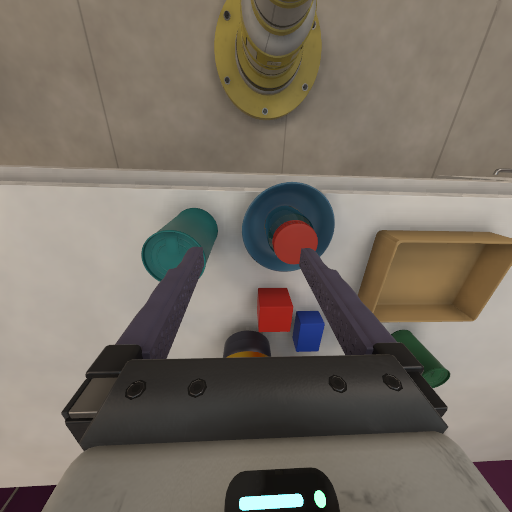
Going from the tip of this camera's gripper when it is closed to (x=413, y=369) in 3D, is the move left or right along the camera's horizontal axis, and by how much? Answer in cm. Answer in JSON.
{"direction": "right", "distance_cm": 5.7}

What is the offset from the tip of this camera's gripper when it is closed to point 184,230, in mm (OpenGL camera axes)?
(-80, 30, -62)

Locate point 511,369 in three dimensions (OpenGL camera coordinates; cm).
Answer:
(71.9, -31.9, -56.0)

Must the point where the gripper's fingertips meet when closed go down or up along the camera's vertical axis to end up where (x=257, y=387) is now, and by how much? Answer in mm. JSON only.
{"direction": "down", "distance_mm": 34}

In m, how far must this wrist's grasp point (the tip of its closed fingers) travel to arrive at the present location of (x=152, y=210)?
0.241

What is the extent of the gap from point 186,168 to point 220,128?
24.5cm

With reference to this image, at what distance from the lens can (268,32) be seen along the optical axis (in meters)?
0.539

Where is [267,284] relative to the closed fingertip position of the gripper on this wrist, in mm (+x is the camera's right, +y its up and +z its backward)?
(26, -57, -230)

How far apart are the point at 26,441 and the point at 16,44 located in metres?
1.399

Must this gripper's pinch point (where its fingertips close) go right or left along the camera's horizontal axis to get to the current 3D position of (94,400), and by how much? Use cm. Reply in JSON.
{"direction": "left", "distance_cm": 4.2}

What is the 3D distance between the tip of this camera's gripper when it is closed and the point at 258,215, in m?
0.169

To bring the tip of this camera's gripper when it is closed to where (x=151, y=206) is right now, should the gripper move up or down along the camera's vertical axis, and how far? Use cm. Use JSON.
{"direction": "up", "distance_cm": 8.1}

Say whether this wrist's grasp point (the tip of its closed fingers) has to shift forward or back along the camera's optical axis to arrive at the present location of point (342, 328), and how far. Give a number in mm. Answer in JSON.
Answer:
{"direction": "back", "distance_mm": 72}

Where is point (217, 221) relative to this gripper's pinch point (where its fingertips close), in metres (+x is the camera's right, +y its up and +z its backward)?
(-0.062, 0.059, -0.170)

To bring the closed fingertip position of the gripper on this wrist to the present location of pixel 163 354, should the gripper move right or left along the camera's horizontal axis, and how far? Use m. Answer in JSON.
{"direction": "left", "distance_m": 0.036}

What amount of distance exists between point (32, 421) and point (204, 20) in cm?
144.4

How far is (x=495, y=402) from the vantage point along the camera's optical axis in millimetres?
631

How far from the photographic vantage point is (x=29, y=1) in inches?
28.34

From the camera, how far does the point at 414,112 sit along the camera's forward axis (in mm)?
924

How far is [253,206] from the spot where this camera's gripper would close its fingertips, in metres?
0.142
